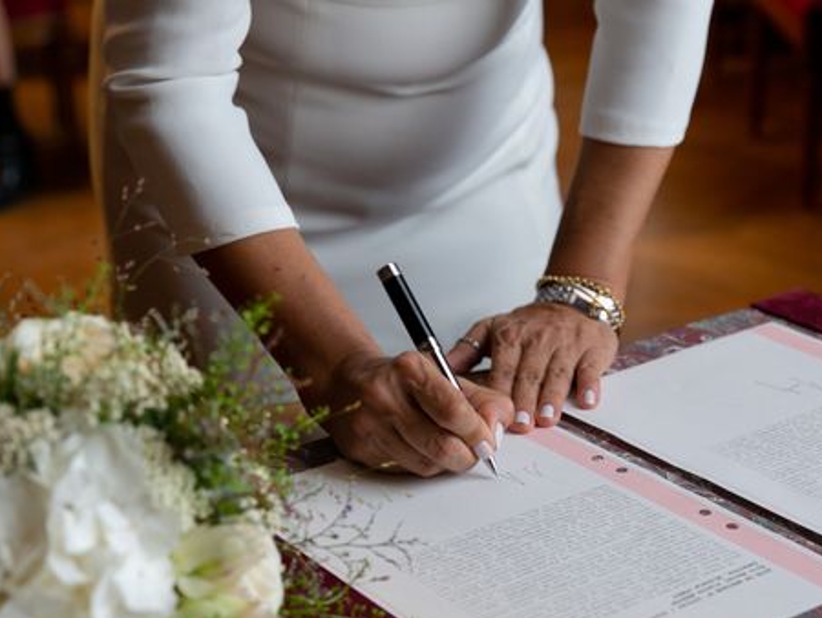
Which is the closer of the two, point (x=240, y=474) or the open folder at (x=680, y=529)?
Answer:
Point (x=240, y=474) is closer to the camera.
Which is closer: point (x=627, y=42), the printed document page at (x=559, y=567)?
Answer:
The printed document page at (x=559, y=567) is in front.
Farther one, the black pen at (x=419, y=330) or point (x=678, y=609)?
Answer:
The black pen at (x=419, y=330).
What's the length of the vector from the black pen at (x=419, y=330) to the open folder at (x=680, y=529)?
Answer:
Just about 22 cm.
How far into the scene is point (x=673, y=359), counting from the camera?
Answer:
Close to 149 cm.
